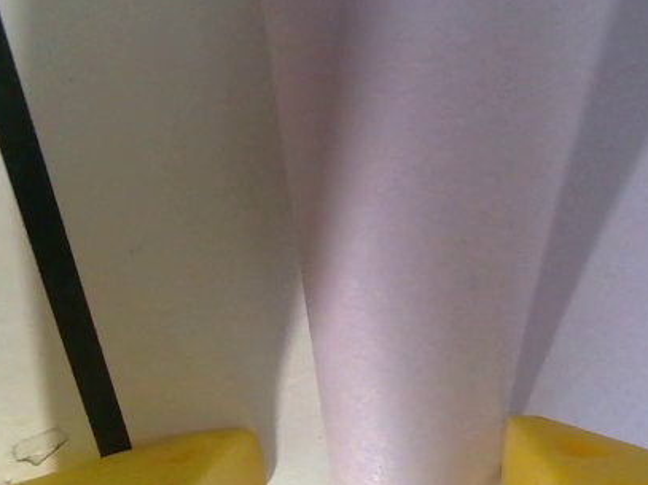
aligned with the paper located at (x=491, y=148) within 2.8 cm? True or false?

false

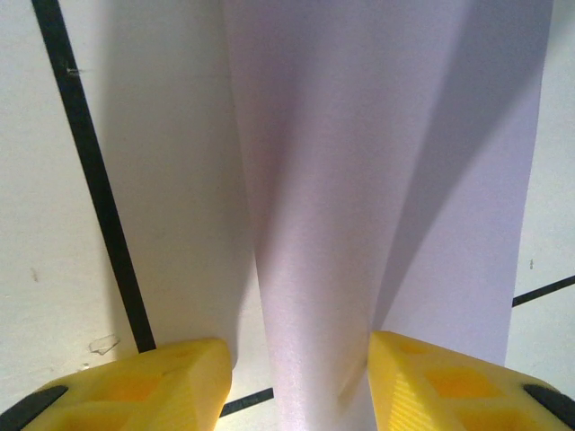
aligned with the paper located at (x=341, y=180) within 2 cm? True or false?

false

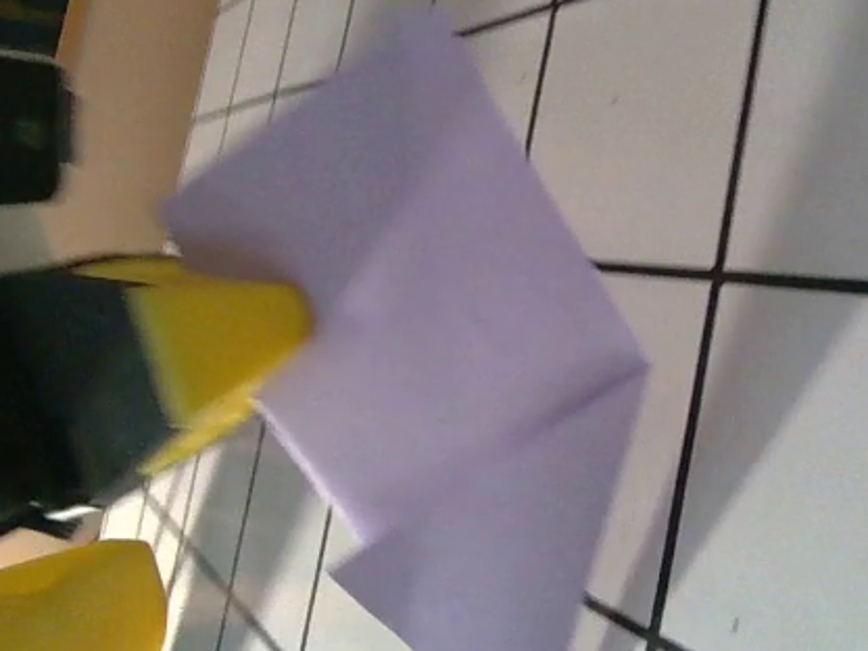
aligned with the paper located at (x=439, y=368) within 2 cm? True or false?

false

